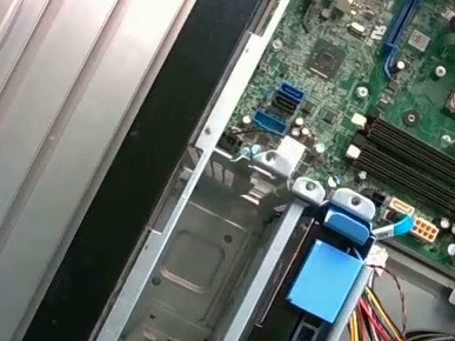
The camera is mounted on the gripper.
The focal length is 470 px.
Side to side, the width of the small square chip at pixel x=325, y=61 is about 20 mm.
